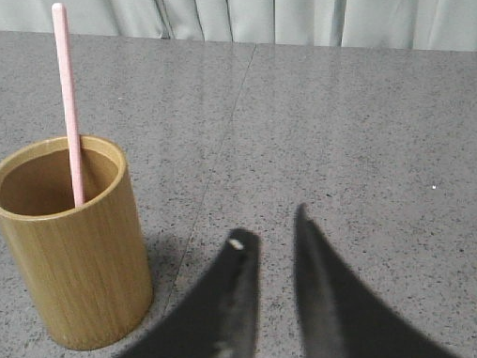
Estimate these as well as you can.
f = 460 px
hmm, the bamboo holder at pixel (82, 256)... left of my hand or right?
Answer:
Left.
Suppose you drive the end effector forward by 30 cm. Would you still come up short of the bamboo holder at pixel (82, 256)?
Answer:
No.
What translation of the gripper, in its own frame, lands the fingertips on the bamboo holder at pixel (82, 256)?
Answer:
11.4 cm to the left, then 9.6 cm down, then 13.7 cm forward.
